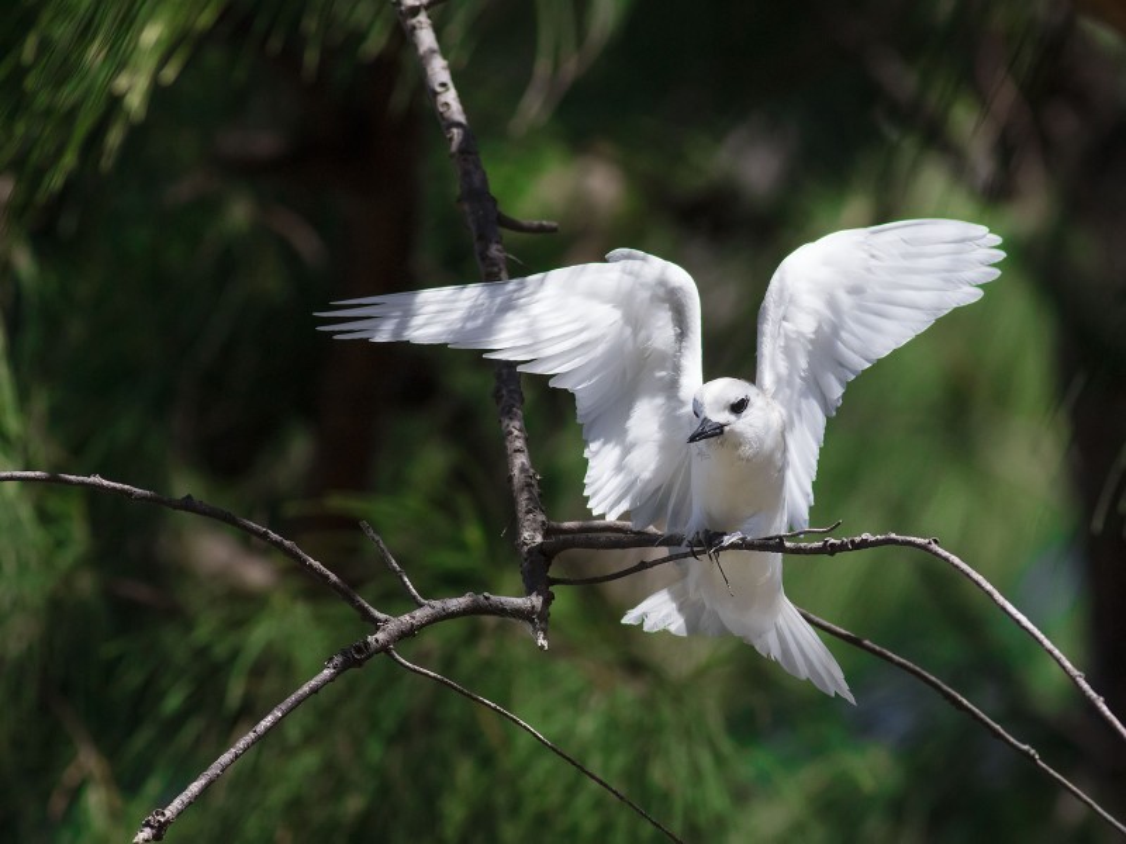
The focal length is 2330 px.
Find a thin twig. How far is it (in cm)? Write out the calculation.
Location: (393, 564)
Endpoints: (362, 522), (422, 605)
Size in pixels = √((422 - 362)² + (605 - 522)²) = 102 px
Physical size ≈ 7.5 cm
Depth = focal length · physical size / size in pixels = 2330 · 7.5 / 102 = 171.3 cm
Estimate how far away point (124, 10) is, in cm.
202.2
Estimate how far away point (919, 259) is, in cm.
221.1
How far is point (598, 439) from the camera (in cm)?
217.3
